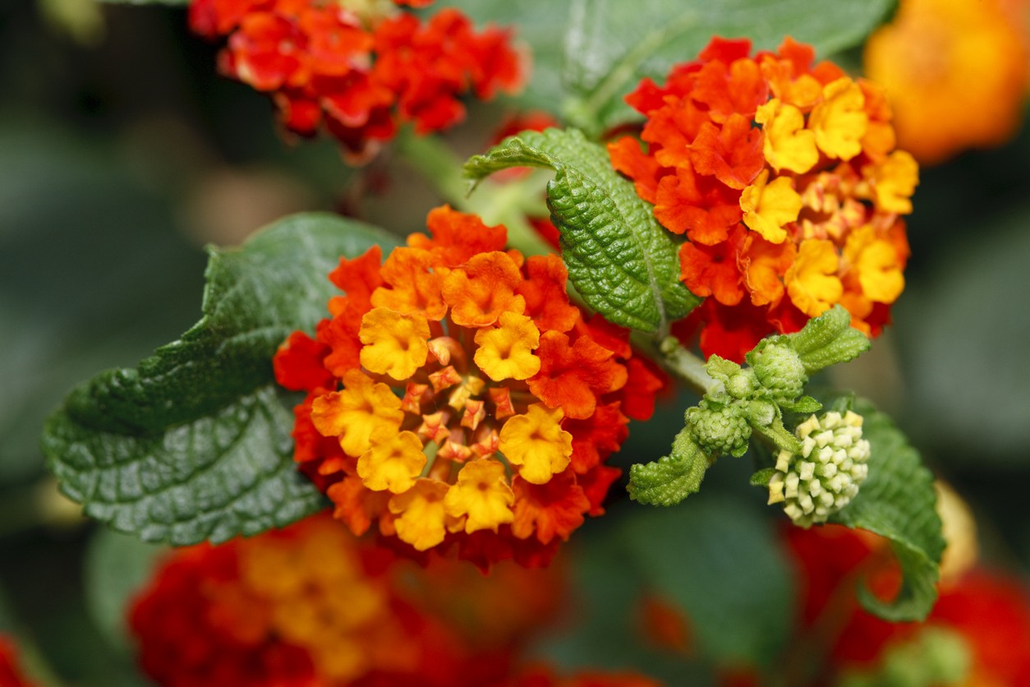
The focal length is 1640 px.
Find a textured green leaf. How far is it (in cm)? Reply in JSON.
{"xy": [207, 399], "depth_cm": 18.4}
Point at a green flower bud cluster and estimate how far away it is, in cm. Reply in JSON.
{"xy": [750, 399], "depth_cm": 16.8}
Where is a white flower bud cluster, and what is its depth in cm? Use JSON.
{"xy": [821, 467], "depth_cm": 16.8}
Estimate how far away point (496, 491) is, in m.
0.17
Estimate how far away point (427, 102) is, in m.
0.20
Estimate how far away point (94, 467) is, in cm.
18.5
